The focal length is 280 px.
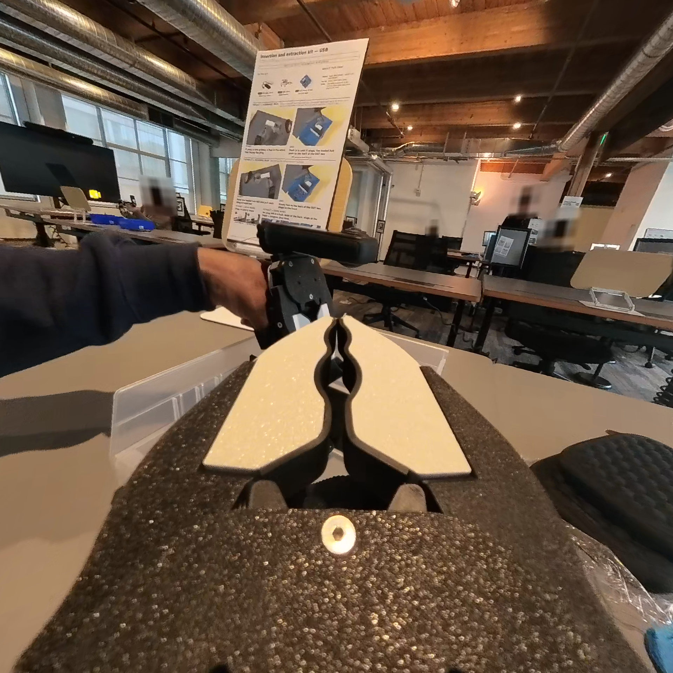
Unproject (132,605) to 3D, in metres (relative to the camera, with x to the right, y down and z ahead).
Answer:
(-0.030, 0.039, 0.041)

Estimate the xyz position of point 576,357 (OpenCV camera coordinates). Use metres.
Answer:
(1.463, 0.130, 1.724)

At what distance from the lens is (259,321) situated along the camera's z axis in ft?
0.956

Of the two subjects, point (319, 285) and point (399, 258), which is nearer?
point (319, 285)

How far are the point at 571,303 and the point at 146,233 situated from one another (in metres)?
3.626

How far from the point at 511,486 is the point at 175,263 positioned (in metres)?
0.299

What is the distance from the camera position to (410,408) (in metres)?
0.081

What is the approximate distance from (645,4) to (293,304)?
5.074m

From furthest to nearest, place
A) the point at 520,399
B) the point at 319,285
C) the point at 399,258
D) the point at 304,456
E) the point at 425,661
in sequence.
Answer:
the point at 399,258 → the point at 520,399 → the point at 319,285 → the point at 304,456 → the point at 425,661

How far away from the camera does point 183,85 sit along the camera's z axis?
4.853 metres

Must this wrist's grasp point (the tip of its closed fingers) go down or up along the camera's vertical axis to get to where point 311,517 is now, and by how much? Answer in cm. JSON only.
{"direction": "down", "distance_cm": 4.2}

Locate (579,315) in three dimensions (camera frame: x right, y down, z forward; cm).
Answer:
(127.6, -10.7, 148.0)

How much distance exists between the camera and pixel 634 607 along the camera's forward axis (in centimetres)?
21.3

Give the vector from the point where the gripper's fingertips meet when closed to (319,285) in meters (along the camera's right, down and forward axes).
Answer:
(-0.020, -0.050, 0.176)

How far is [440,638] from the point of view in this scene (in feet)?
0.130

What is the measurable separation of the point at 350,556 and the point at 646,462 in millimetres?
444

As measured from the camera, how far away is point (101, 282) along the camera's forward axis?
0.256 metres

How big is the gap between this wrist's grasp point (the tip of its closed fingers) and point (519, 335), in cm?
218.5

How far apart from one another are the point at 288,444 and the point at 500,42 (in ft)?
16.587

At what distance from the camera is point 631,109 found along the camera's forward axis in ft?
12.973

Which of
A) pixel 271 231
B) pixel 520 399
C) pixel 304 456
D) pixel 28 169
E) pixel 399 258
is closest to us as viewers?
pixel 304 456

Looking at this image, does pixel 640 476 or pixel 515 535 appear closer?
pixel 515 535

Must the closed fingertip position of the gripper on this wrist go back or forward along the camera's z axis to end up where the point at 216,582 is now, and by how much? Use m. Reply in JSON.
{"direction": "back", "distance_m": 0.101}

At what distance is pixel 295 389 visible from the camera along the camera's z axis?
0.085 m

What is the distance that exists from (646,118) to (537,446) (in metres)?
5.500

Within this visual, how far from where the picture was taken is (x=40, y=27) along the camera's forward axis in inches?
135.60

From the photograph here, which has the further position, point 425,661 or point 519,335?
point 519,335
